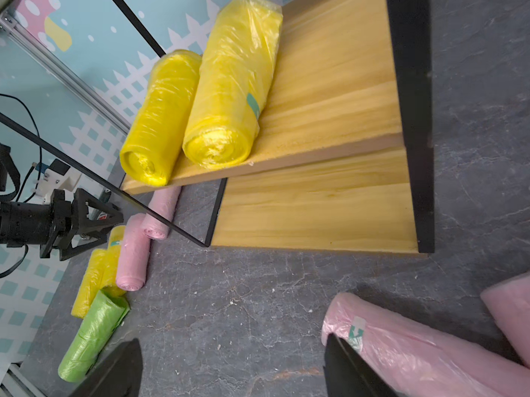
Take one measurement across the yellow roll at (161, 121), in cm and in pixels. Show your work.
Physical size ≈ 13.4 cm
Opposite edges: (139, 180), (189, 51)
Size in pixels = √((189 - 139)² + (180 - 51)²) = 138 px
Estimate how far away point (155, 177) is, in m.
0.248
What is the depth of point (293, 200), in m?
0.359
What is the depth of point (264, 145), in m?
0.194
